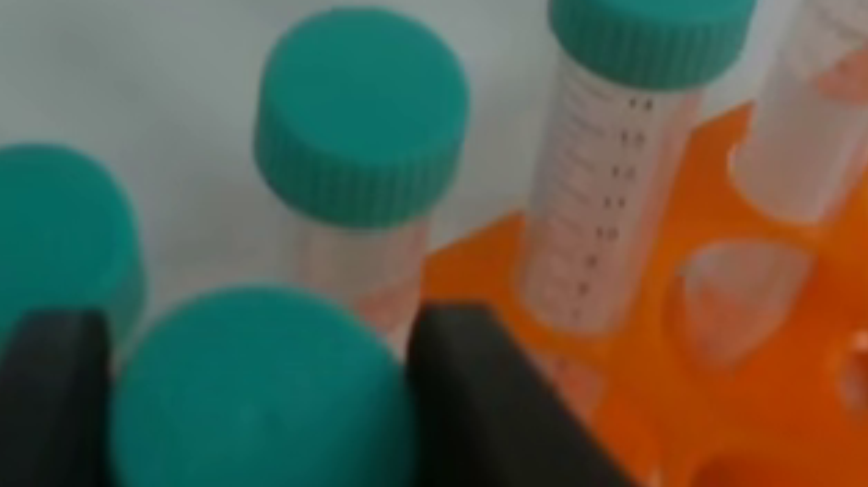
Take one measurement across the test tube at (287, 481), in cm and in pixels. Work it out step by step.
Actual size ≈ 1.8 cm
Opposite edges: (114, 481), (413, 481)
Size in the image = 413 - 114 = 299 px
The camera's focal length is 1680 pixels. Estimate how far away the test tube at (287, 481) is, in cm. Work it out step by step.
Distance = focal length × actual size / size in the image = 1680 × 1.8 / 299 = 10.1 cm
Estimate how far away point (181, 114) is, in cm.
35.7
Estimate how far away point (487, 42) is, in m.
0.367
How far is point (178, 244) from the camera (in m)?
0.336
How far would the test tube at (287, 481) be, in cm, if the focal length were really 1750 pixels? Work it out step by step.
Distance = focal length × actual size / size in the image = 1750 × 1.8 / 299 = 10.5 cm
